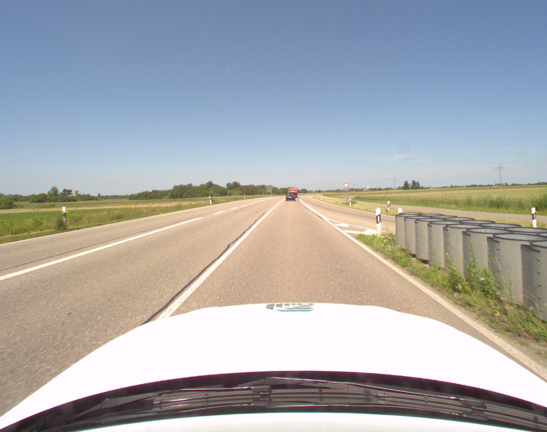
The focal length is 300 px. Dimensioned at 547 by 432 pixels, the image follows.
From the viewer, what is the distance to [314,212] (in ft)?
75.6

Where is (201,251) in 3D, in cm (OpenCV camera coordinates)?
(-190, 89, 803)

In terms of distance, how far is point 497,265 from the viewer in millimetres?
3807

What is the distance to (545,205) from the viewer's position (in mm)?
17445

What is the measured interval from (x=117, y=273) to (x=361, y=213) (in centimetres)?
1819

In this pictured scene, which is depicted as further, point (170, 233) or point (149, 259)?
point (170, 233)

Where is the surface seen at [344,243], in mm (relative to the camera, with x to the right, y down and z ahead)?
(2128, 789, 8880)

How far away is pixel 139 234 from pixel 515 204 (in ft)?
76.3

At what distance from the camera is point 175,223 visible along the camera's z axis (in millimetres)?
15446

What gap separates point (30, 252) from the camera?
8.59 meters

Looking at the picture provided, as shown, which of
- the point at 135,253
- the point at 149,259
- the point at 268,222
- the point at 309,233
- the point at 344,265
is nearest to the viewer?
the point at 344,265

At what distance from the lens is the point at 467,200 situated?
24.1 m

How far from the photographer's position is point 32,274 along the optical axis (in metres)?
6.18

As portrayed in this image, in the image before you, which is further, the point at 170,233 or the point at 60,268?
the point at 170,233

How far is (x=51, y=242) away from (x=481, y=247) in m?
12.0

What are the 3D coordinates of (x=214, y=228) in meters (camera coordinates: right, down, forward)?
(-2.51, 0.49, 13.04)

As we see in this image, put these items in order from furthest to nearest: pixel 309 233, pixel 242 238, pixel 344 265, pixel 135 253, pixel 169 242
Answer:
pixel 309 233, pixel 242 238, pixel 169 242, pixel 135 253, pixel 344 265

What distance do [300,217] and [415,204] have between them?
17.6 metres

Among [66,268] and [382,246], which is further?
[382,246]

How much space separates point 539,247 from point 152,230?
12.4 meters

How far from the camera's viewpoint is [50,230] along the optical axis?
50.0 feet

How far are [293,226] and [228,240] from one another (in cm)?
433

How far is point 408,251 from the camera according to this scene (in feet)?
20.6
